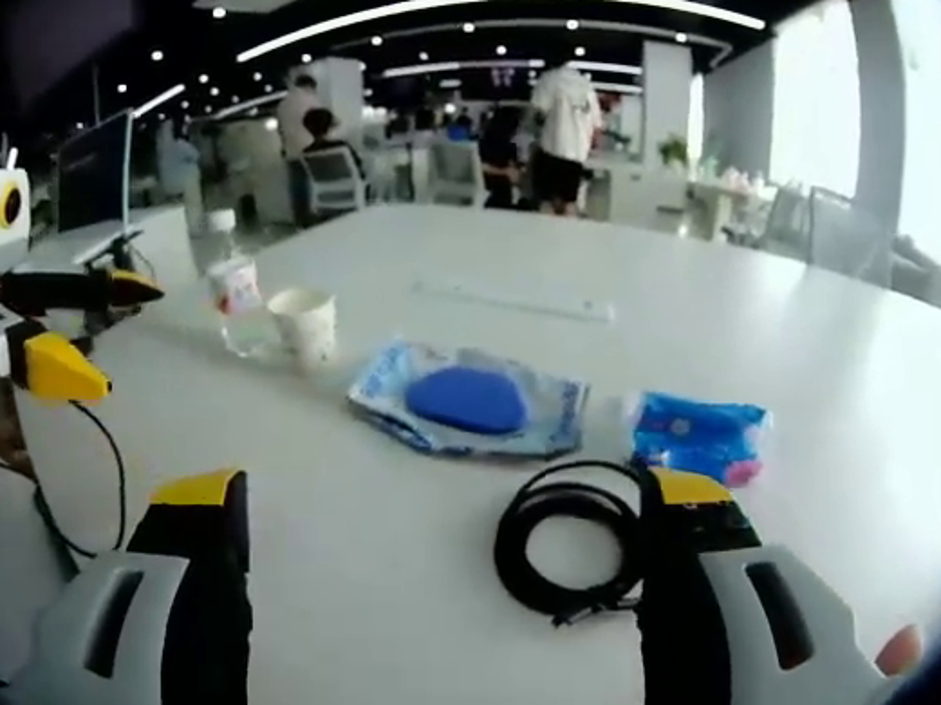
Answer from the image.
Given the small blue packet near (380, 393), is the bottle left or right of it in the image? Left.
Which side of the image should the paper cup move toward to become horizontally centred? Right.
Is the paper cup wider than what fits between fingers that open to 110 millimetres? No.
